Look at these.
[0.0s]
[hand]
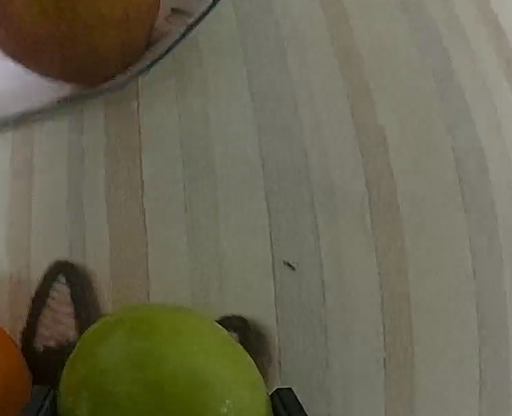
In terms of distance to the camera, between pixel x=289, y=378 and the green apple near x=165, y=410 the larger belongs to pixel x=289, y=378.
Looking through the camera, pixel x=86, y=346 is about 92 millimeters away.
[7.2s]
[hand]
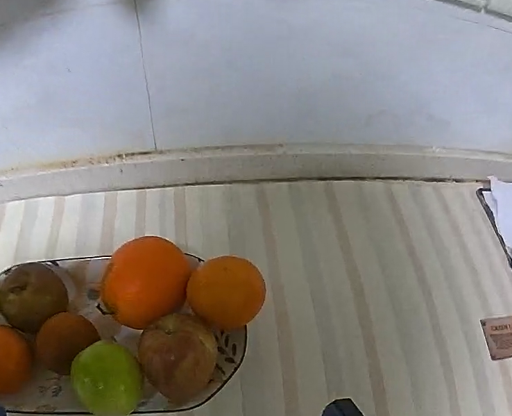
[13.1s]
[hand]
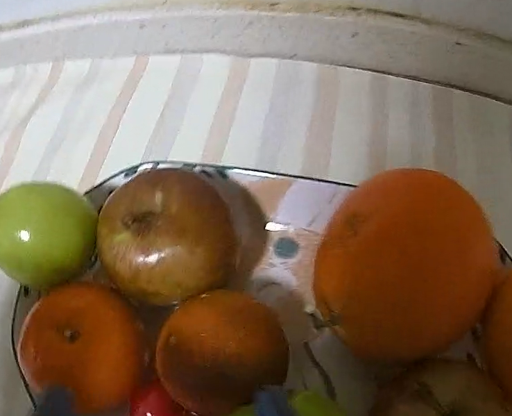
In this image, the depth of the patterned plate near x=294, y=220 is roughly 227 millimeters.
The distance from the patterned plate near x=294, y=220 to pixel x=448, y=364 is 111 millimeters.
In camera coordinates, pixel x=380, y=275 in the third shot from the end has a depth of 149 millimeters.
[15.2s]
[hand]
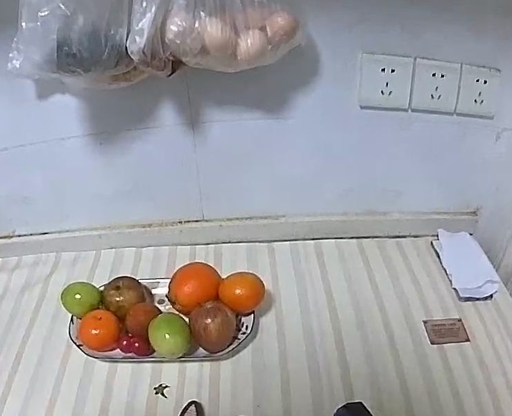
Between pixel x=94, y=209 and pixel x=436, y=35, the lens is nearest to pixel x=436, y=35.
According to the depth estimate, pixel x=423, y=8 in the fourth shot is 576 millimeters from the camera.
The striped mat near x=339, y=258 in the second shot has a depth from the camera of 461 millimeters.
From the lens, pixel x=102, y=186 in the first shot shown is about 158 millimeters away.
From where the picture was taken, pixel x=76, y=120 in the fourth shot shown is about 636 millimeters away.
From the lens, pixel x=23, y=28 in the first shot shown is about 111 millimeters away.
